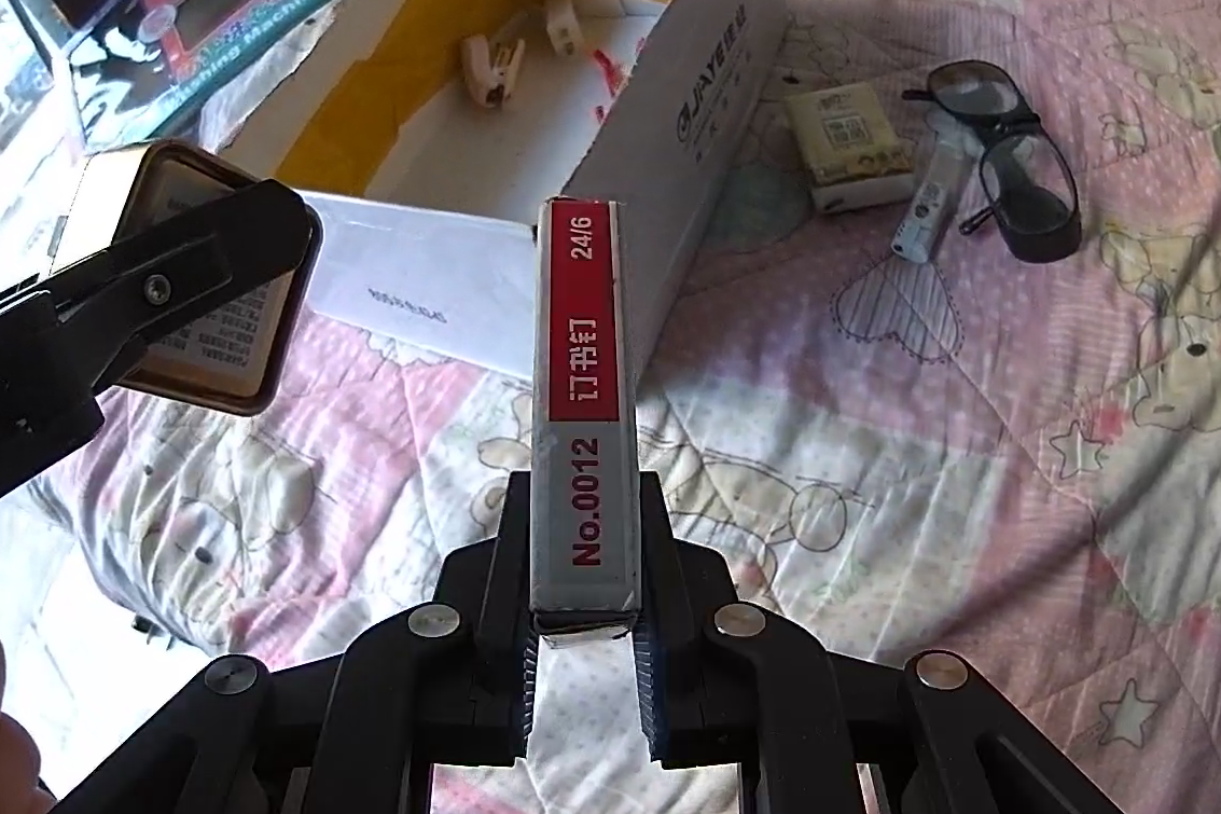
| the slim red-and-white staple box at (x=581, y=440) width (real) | 1.4 cm |
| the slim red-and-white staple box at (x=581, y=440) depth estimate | 9.2 cm |
